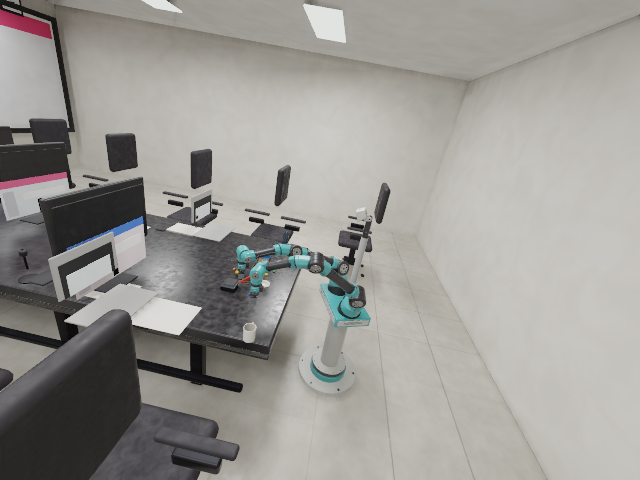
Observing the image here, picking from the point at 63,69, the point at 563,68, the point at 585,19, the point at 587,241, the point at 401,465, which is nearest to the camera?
the point at 401,465

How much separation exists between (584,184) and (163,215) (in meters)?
5.868

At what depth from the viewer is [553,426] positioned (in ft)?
6.926

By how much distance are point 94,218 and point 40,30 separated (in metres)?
6.740

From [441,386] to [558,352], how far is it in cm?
101.5

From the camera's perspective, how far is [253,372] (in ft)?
8.038

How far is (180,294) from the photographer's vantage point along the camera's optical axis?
2046 millimetres

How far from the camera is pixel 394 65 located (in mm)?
5204

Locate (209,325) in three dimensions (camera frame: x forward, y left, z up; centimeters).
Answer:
(181.8, 73.0, -56.5)

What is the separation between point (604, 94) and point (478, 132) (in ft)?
7.356

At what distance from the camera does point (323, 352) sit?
247.0 centimetres

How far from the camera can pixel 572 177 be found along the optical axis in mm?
2427

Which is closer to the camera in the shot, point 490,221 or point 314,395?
point 314,395

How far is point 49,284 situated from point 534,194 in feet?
14.037

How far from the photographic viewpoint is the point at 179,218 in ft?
12.378

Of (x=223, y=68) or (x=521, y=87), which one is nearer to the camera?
(x=521, y=87)

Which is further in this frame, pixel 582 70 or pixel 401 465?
pixel 582 70

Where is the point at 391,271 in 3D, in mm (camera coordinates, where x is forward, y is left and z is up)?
(4714, -1225, -540)

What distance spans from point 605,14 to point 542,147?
3.545 ft

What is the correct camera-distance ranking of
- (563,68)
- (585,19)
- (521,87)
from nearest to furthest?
(585,19) < (563,68) < (521,87)

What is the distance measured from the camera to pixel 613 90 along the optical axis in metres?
2.209

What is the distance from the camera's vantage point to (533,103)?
3195mm

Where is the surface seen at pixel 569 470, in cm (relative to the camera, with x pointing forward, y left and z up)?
(192.4, -174.5, -161.2)
